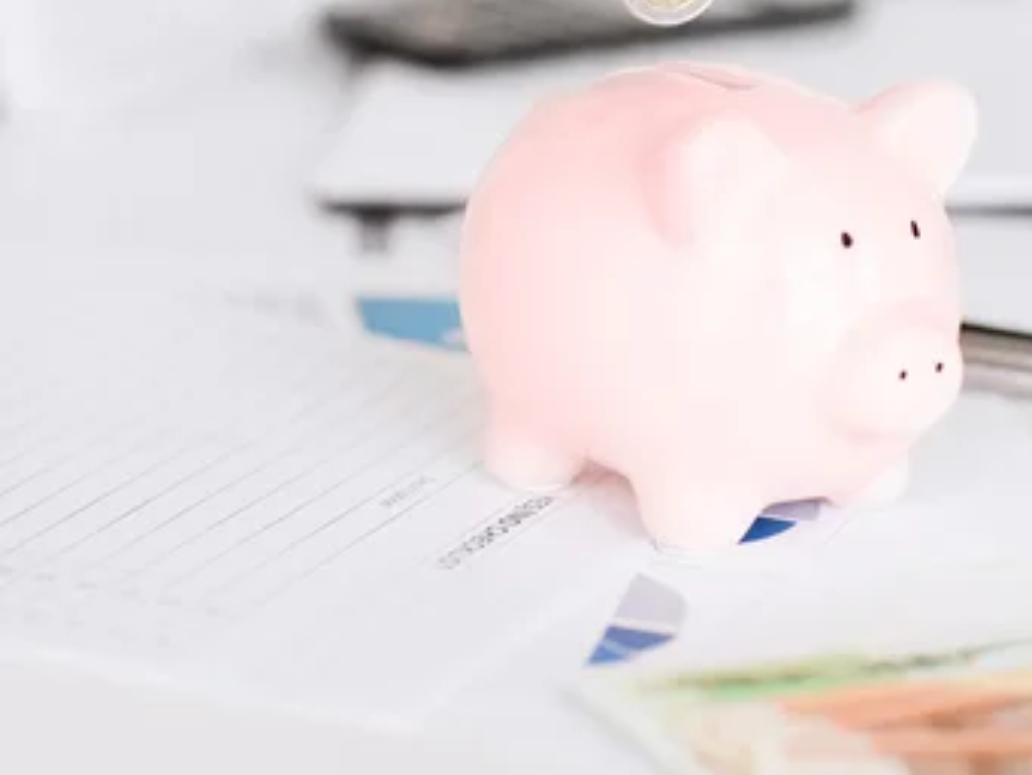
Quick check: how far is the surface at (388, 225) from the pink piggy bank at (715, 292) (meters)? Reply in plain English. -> The distance separating the surface at (388, 225) and the pink piggy bank at (715, 292) is roughly 0.300 metres.
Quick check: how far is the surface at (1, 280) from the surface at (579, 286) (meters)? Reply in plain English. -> The distance separating the surface at (1, 280) and the surface at (579, 286) is roughly 0.257 metres.
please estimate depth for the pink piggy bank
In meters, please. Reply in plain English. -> From the viewpoint of this photo, the pink piggy bank is 0.799 metres away.
